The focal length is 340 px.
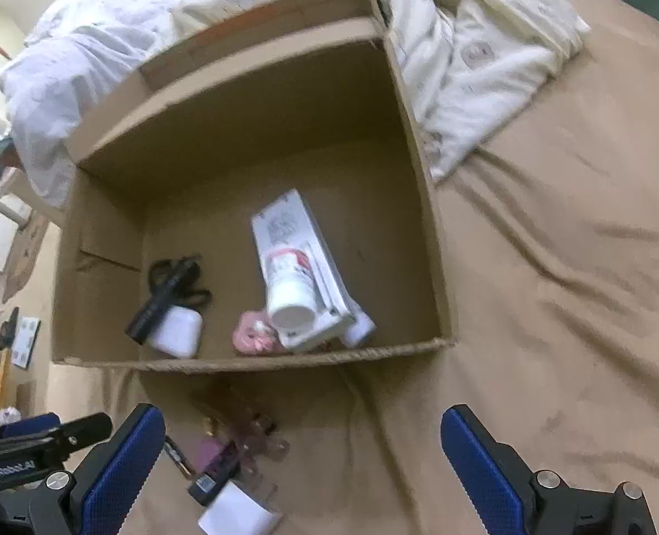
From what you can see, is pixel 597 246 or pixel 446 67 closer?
pixel 597 246

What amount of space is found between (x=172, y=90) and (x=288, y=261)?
0.737ft

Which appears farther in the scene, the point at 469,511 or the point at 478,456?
the point at 469,511

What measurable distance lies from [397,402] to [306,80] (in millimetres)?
219

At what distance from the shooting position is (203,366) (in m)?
0.158

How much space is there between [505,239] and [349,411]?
0.554 feet

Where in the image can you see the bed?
(559, 343)

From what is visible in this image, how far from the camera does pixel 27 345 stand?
1142 mm

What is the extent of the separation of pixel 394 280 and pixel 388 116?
0.422 ft

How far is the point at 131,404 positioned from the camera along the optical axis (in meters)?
0.258

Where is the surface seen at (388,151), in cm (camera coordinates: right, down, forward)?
(4.9, -9.6, 26.8)

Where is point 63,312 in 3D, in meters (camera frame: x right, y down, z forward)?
(-0.215, 0.029, 0.216)

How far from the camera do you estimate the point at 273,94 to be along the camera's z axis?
0.218 m

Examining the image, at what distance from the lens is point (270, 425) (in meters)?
0.214

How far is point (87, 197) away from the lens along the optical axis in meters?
0.256

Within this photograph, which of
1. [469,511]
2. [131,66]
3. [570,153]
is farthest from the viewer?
[131,66]

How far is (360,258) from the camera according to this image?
0.251 metres

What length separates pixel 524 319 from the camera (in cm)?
20.2
